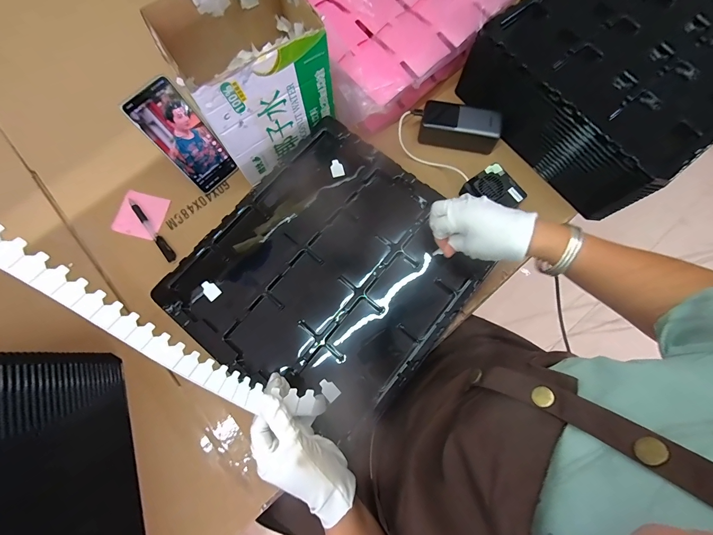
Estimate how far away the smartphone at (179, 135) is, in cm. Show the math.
Opposite edges: (140, 90), (219, 184)
Actual span parallel to the image plane ≈ 19.1 cm
Apparent span = √((219 - 140)² + (184 - 90)²) = 123 px
Focal length ≈ 320 px
Distance from the camera = focal length × actual span / apparent span = 320 × 19.1 / 123 = 49.7 cm
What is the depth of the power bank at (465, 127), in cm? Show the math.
Opposite edges: (420, 122), (500, 135)
Actual span parallel to the image plane ≈ 14.1 cm
Apparent span = √((500 - 420)² + (135 - 122)²) = 81 px
Distance from the camera = focal length × actual span / apparent span = 320 × 14.1 / 81 = 55.7 cm
